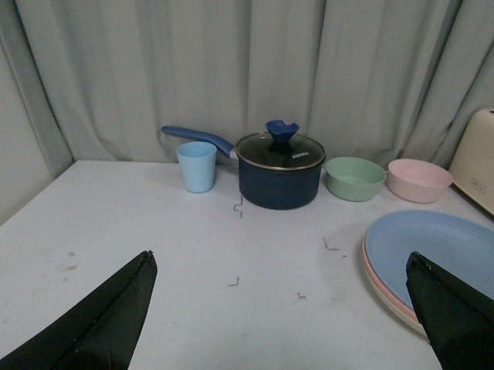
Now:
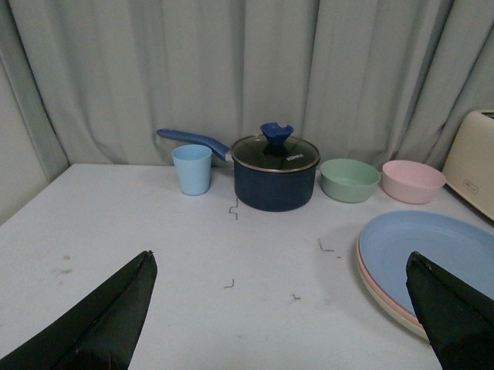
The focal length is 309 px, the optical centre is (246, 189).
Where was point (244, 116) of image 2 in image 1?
[249, 114]
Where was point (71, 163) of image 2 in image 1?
[75, 159]
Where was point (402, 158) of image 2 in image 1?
[408, 157]
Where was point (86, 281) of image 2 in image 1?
[91, 278]
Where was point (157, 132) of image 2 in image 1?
[162, 129]
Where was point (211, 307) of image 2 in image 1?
[216, 305]
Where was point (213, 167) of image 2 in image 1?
[217, 165]
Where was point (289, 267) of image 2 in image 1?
[294, 266]
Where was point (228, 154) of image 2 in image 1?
[233, 151]
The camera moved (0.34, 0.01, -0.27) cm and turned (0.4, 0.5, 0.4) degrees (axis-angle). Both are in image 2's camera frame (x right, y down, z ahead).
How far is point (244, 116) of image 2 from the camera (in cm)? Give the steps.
In image 1: (249, 114)
Lens distortion: small
With the camera's turn undone = (249, 114) rotated by (-0.4, -0.5, -0.4) degrees = (246, 116)
Disparity in x = 246 - 244 = 2 px, too small to triangulate
Depth by eye ≈ 63.3 cm
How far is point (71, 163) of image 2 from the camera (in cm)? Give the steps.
In image 1: (75, 159)
Lens distortion: small
With the camera's turn undone = (75, 159) rotated by (-0.4, -0.5, -0.4) degrees = (71, 162)
Disparity in y = 162 - 163 = -1 px, too small to triangulate
Depth by eye ≈ 72.2 cm
